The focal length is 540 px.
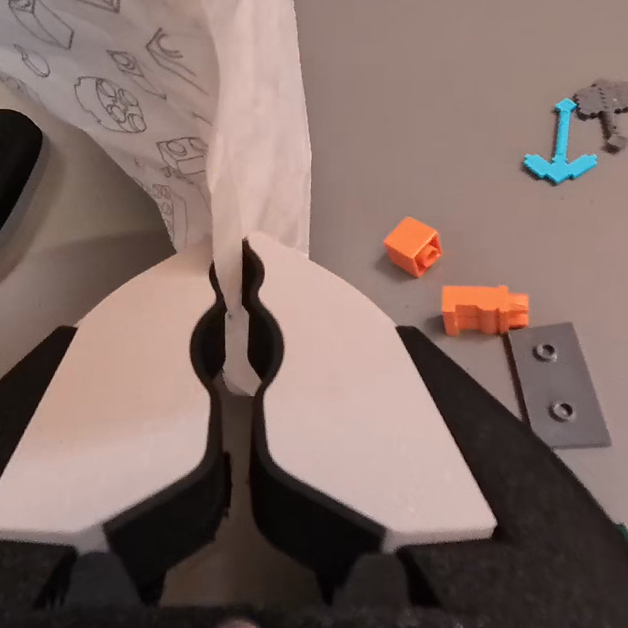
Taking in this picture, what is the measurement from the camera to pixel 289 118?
127mm

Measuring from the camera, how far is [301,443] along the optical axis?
76 millimetres

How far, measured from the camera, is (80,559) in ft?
0.20

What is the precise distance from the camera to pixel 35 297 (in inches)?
9.36

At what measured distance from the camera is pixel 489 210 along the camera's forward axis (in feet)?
0.61

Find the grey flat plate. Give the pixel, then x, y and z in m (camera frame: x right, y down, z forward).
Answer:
(559, 387), at (0.060, 0.017, 0.151)

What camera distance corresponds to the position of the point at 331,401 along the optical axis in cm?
8.3

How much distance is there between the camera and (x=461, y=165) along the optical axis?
0.20m

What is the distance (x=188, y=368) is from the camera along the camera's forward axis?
8.5 cm
